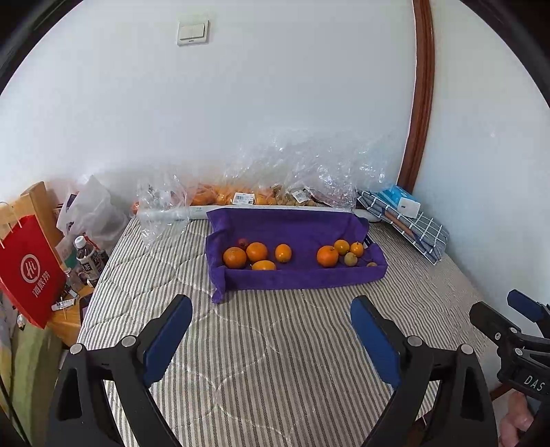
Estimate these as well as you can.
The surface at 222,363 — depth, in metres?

0.242m

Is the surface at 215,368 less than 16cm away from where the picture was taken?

no

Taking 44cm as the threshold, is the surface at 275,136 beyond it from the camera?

yes

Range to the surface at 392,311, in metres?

0.327m

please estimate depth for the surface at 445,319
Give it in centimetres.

29.9cm

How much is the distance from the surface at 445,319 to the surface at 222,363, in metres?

0.425m

